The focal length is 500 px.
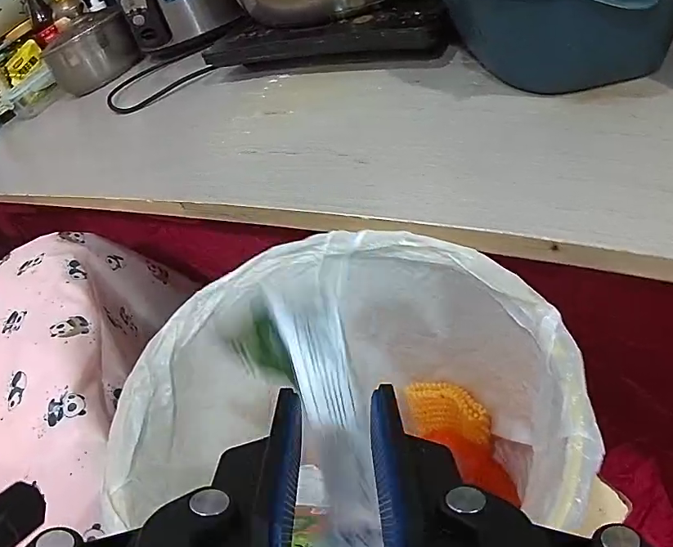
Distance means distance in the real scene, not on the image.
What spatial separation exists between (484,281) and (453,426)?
14.4cm

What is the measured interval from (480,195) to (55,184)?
1.585 ft

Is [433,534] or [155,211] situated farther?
[155,211]

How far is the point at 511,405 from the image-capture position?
29.7cm

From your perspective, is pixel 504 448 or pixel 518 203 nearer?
pixel 518 203

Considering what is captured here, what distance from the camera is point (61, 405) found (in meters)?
0.30

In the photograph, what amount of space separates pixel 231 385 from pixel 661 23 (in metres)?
0.41

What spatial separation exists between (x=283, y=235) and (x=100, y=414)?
0.602ft

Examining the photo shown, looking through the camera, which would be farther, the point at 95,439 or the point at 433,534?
the point at 95,439

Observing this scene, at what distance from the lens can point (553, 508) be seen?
174 mm

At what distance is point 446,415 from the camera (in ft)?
1.17

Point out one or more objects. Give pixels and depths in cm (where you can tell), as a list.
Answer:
- green-and-silver snack packet (325, 386)
- bin (497, 288): 25.4 cm
- counter (415, 157): 34.0 cm

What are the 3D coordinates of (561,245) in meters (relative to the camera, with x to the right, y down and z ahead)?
(0.120, -0.015, 0.252)

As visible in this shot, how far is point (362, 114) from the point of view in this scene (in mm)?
404

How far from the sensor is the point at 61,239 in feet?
1.67

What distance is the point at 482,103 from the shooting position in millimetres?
369

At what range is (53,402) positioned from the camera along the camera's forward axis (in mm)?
308

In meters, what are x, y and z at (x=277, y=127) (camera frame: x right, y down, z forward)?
(-0.052, -0.128, 0.432)
